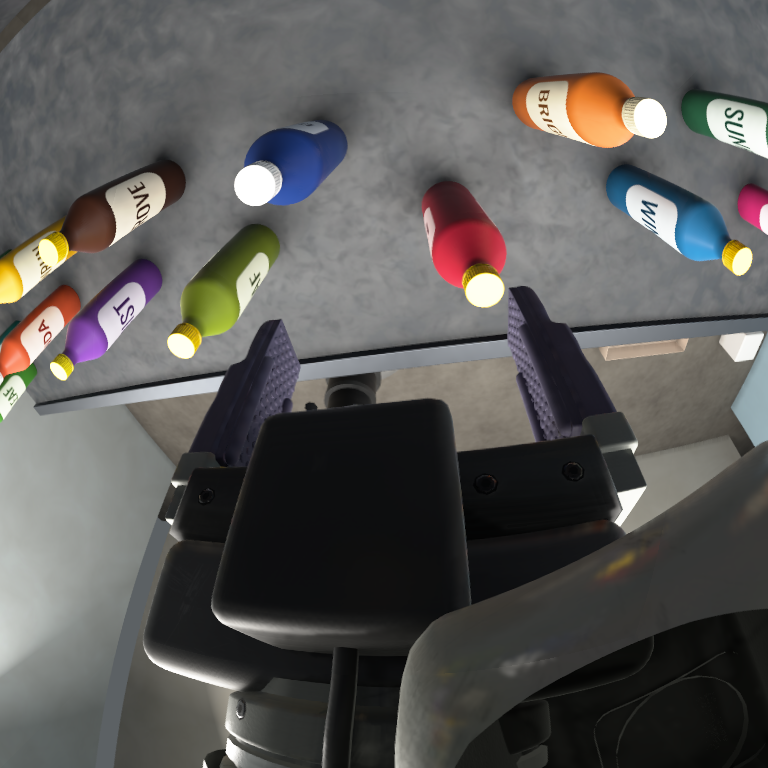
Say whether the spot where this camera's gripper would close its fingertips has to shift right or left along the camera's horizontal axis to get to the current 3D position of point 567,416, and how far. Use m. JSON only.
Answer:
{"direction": "right", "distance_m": 0.042}

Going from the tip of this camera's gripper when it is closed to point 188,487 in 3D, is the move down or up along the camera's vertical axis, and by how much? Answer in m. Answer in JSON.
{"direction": "down", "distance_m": 0.048}

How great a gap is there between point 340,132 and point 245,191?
233 millimetres

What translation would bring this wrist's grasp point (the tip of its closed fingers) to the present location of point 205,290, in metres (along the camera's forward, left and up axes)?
(0.198, 0.195, 0.075)

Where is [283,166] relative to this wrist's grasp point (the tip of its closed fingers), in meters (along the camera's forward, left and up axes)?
(0.092, 0.084, 0.146)

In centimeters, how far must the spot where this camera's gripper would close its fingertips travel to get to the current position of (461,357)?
49.6

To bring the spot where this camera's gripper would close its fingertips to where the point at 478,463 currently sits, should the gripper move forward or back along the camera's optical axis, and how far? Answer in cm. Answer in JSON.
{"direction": "back", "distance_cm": 8.5}

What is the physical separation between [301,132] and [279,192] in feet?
0.203

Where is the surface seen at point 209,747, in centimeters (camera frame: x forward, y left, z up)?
(121.6, 99.7, -207.7)

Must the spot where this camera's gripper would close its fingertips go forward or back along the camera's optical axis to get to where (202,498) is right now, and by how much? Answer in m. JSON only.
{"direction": "back", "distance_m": 0.081}

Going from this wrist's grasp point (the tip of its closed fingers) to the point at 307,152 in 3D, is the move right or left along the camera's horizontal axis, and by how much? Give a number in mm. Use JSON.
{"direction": "left", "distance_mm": 69}

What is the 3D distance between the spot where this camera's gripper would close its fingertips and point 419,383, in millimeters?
1637

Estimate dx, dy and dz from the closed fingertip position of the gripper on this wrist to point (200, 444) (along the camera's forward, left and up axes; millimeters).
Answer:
(-54, 61, -42)

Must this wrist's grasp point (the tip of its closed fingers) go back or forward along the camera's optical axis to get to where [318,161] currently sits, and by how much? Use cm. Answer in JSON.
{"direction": "forward", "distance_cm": 11.9}

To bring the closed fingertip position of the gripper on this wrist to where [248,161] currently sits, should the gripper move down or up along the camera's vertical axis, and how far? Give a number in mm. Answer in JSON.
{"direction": "up", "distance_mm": 164}

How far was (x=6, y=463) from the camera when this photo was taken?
1.070 metres

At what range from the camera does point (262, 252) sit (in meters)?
0.456

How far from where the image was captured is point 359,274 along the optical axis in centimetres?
55.4

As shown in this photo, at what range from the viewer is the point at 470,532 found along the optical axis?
0.198 ft

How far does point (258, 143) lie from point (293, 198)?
6.0cm
